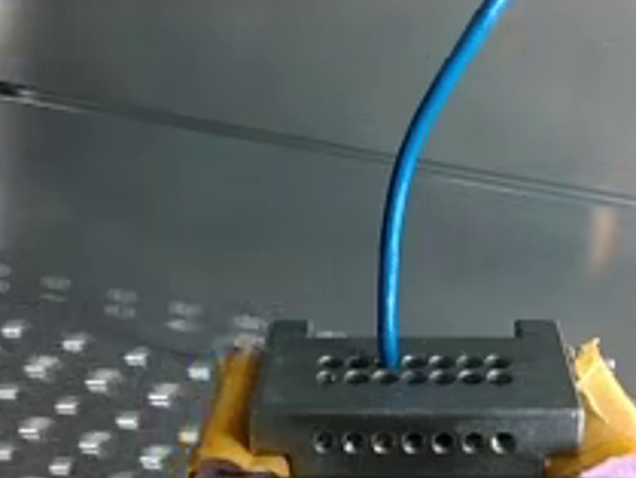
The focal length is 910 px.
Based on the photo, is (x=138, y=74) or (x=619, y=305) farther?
(x=138, y=74)

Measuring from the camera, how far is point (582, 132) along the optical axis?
227 millimetres

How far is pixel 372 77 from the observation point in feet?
0.79

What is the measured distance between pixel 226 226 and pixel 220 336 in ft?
0.10

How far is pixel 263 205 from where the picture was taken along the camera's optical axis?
0.25 m

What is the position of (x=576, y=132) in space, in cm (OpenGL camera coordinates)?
(6.5, 2.7, -22.8)

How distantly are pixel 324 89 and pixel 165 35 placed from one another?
4.6cm

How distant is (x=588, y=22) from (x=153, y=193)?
126mm

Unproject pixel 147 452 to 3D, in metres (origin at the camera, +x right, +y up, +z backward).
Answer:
(-0.051, -0.064, -0.278)

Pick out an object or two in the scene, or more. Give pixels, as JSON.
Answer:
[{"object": "blue cable", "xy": [406, 168]}, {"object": "grey connector block", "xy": [418, 391]}]

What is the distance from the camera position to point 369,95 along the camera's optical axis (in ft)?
0.79

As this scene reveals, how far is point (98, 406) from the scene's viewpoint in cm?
28.0

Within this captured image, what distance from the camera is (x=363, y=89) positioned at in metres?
0.24

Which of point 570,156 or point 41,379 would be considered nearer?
point 570,156

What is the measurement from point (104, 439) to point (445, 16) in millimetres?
159

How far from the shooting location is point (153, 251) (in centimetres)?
26.6

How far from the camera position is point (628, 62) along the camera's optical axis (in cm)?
22.1

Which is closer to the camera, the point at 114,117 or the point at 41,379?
the point at 114,117
